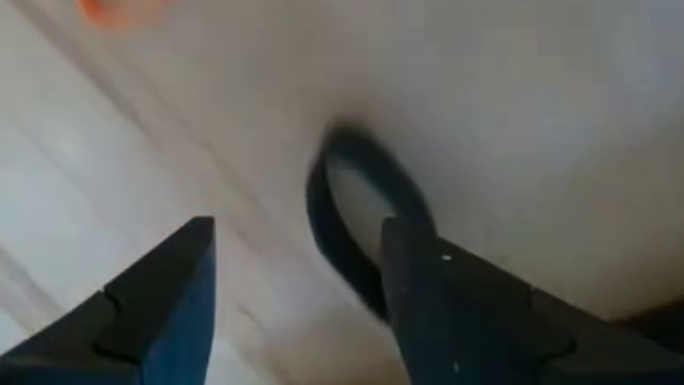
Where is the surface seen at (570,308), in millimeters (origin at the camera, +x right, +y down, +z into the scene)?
(28, 14, 78)

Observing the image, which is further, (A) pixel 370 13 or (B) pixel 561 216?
(B) pixel 561 216

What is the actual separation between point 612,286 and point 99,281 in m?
0.156

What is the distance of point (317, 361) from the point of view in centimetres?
19.7

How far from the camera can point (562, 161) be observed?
0.148 meters

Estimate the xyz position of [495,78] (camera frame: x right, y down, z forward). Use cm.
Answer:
(3.5, -2.7, 13.9)

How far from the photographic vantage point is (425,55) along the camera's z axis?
0.450 ft

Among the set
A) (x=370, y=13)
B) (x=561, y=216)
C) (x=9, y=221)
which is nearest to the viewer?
(x=370, y=13)

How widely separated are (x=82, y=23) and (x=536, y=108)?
116 mm

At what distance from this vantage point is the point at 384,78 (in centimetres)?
14.1

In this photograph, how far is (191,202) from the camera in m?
0.168

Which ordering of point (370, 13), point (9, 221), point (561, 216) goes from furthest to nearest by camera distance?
1. point (9, 221)
2. point (561, 216)
3. point (370, 13)

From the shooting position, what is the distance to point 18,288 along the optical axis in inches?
7.83

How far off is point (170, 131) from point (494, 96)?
85mm

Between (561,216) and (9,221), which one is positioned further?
(9,221)

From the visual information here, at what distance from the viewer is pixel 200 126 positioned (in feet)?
0.503

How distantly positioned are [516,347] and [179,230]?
0.053 meters

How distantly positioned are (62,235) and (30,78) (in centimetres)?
5.7

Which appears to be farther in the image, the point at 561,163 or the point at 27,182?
the point at 27,182

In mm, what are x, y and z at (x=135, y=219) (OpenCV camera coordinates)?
(-65, 9, 174)

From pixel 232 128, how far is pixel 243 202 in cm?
2.4

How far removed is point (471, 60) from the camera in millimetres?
137

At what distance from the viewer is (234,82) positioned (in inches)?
5.72
